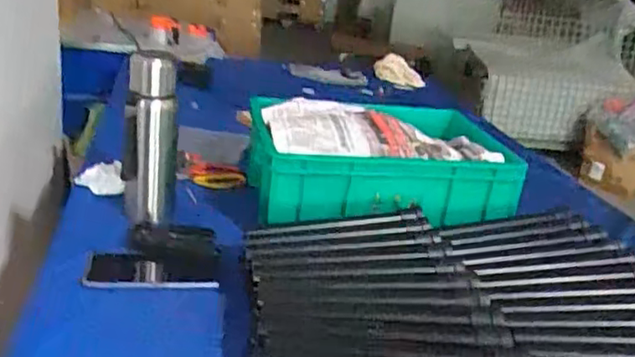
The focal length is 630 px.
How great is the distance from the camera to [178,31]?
1.98 m

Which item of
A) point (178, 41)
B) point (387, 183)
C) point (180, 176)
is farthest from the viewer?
point (178, 41)

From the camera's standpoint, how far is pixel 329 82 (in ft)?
5.98

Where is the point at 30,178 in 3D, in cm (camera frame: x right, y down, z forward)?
(-70.9, 0.0, 159.3)

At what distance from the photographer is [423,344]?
598 millimetres

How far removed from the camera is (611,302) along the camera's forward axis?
0.70 metres

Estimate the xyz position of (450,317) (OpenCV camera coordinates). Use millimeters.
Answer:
(136, 142, 636)

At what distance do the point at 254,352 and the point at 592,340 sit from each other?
1.143ft

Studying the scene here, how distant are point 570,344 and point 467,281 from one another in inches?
4.93

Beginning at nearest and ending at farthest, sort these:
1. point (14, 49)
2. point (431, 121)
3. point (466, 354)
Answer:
point (466, 354)
point (431, 121)
point (14, 49)

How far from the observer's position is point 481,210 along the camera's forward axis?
36.19 inches

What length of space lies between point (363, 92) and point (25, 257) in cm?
97.8

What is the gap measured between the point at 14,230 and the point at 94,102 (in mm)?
453

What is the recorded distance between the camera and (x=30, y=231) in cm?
158.6

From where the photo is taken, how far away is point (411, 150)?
0.94 metres

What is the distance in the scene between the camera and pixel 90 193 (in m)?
0.98

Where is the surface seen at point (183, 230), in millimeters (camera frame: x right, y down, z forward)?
(-188, 73, 900)

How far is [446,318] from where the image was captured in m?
0.64

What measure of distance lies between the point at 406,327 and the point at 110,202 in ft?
1.81

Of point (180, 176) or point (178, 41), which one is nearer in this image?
point (180, 176)

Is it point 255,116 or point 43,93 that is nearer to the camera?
point 255,116

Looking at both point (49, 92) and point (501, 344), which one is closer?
point (501, 344)

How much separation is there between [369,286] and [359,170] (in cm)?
21.7
